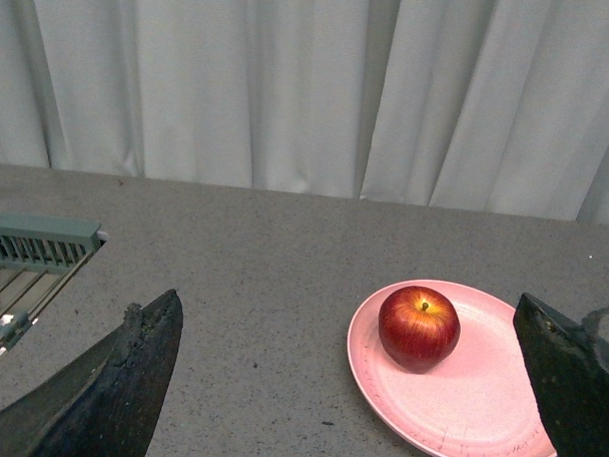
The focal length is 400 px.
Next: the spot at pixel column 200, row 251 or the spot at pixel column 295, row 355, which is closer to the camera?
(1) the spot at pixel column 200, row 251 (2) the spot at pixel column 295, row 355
(2)
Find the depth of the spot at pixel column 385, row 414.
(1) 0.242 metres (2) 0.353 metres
(2)
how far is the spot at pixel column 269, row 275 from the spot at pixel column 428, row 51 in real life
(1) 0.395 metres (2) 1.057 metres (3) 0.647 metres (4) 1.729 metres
(1)
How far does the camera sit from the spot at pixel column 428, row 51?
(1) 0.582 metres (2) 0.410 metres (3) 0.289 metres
(1)
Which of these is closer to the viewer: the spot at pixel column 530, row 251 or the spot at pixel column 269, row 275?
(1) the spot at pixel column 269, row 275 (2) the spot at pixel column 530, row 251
(1)
